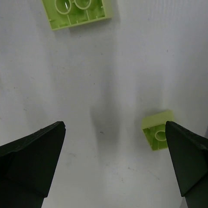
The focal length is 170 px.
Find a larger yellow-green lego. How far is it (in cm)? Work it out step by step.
Location: (76, 12)
Edge pixels: (47, 15), (111, 15)
Apparent size = 111 − 47 = 64 px
True size ≈ 5.0 cm
Depth = focal length × true size ÷ apparent size = 170 × 5.0 ÷ 64 = 13.3 cm
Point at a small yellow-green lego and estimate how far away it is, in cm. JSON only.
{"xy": [158, 130], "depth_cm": 17.1}
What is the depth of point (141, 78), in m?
0.164
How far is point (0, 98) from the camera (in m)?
0.207
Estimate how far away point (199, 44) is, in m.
0.141
